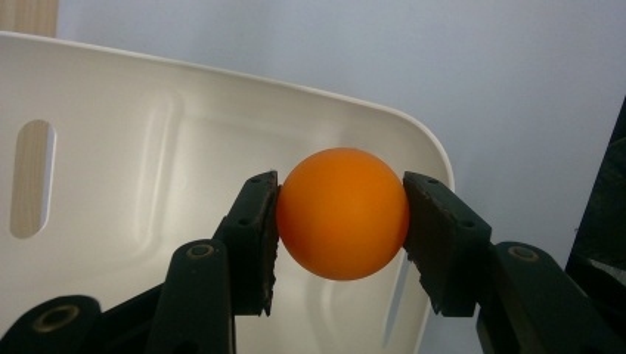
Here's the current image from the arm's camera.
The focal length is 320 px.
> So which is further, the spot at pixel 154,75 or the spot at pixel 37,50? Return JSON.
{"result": "spot at pixel 154,75"}
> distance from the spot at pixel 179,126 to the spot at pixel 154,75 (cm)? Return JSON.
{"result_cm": 5.1}
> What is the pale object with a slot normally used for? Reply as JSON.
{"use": "holding and carrying items"}
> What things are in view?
Orange ball, off-white bin, black gripper jaws
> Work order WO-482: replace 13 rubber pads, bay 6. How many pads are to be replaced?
13 rubber pads
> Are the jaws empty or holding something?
The jaws are holding something between them.
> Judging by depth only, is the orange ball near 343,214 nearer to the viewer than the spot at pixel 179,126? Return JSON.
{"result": true}
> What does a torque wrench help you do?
It helps you tighten a bolt or nut to a set torque.
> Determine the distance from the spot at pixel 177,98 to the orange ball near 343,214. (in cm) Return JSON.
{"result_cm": 27.0}
